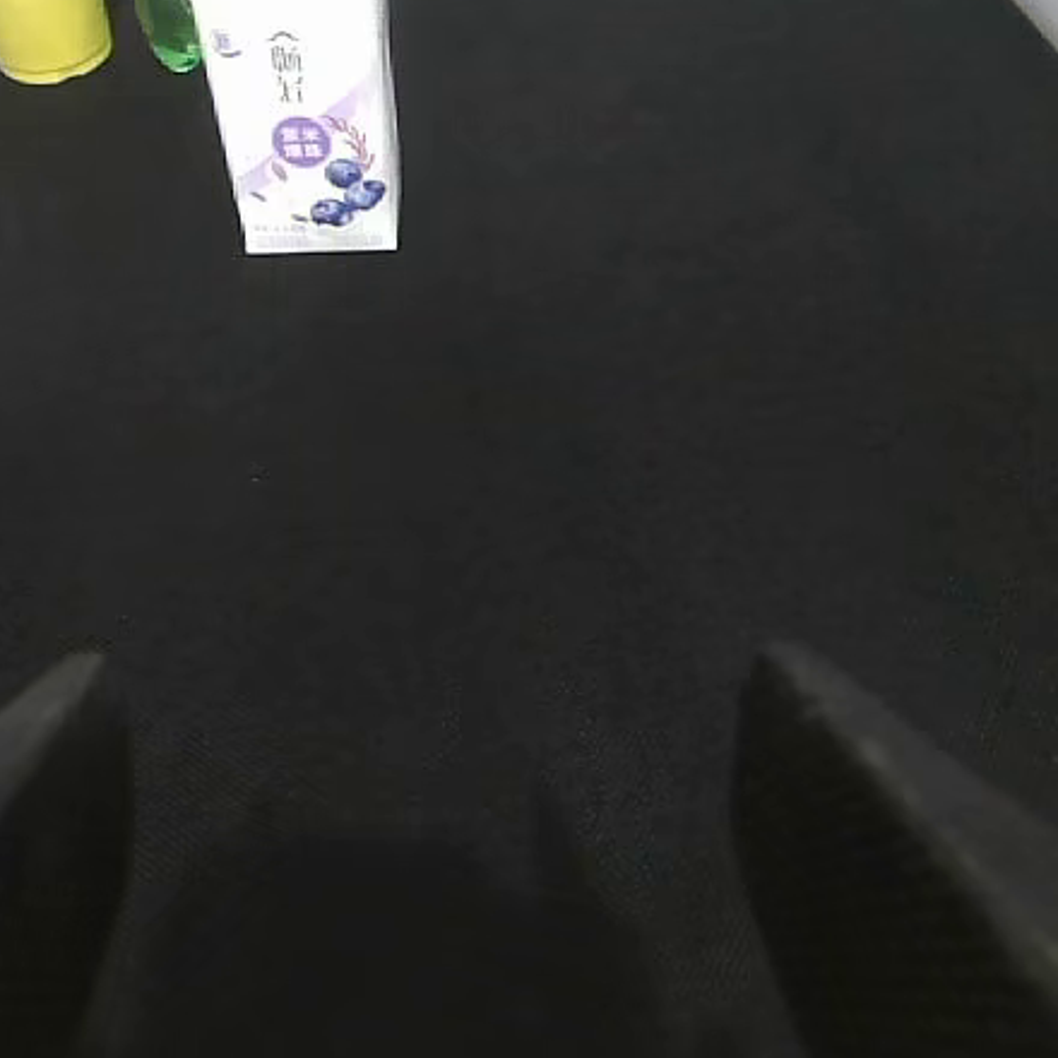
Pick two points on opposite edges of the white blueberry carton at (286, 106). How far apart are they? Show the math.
True span: about 5.6 cm
Opposite edges: (214, 112), (396, 99)
Span in the image = sqrt((396 - 214)^2 + (112 - 99)^2) = 182 px
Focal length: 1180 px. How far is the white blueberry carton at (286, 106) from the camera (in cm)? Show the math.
Depth = focal length * true span / span in the image = 1180 * 5.6 / 182 = 36.3 cm
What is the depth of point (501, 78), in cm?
45.0
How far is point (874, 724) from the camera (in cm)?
10.0
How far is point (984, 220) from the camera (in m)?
0.393
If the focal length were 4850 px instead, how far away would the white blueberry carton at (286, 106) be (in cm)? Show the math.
Depth = focal length * true span / span in the image = 4850 * 5.6 / 182 = 149.2 cm
